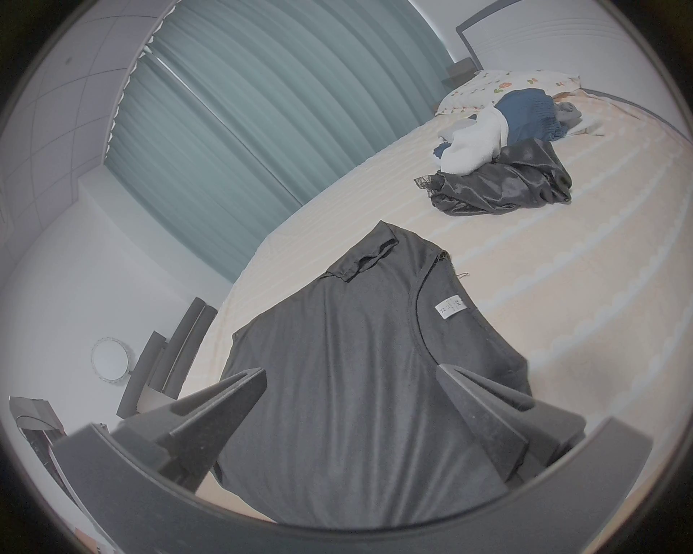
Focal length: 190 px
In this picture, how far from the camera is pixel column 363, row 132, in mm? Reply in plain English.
Looking through the camera, pixel column 363, row 132 is about 1190mm away.
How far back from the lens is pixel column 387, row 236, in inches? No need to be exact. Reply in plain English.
The range from the camera to pixel column 387, row 236 is 13in.
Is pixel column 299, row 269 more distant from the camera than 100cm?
No.
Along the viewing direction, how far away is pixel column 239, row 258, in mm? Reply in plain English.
From the viewpoint of this photo, pixel column 239, row 258 is 2126mm away.
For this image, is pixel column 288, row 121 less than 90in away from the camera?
Yes.
